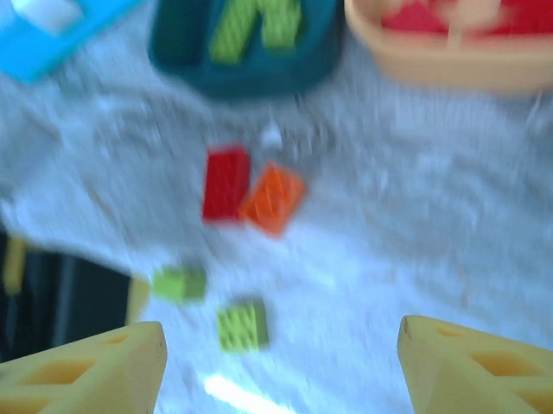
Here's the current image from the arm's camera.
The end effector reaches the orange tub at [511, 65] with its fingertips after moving 13.3 cm to the right, 6.4 cm up and 13.8 cm forward.
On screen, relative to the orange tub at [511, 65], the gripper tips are lower.
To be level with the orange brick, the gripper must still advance 16.2 cm.
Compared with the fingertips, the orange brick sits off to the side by 0.6 cm to the left.
